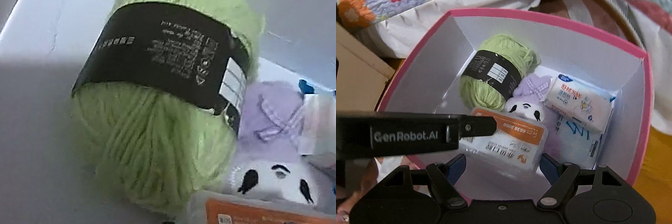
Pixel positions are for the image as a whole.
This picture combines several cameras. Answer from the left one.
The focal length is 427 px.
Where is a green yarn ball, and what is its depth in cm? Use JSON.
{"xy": [159, 136], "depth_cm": 16.1}
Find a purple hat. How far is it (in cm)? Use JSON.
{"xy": [273, 178], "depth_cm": 20.7}
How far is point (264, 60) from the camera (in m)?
0.274
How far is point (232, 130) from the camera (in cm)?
18.1
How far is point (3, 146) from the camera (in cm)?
18.8
